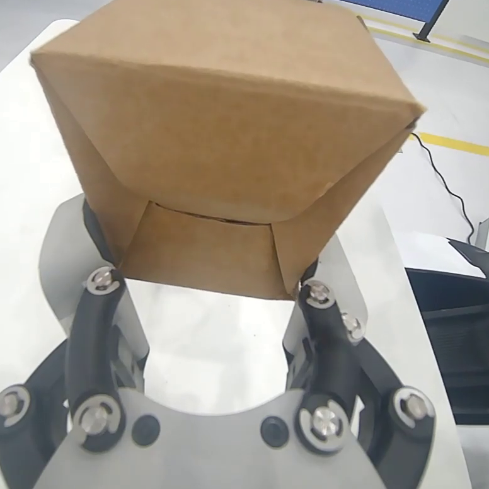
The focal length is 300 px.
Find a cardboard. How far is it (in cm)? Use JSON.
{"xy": [224, 126], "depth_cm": 6.3}
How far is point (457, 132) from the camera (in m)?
1.81
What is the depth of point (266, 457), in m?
0.05
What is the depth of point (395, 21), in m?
2.66
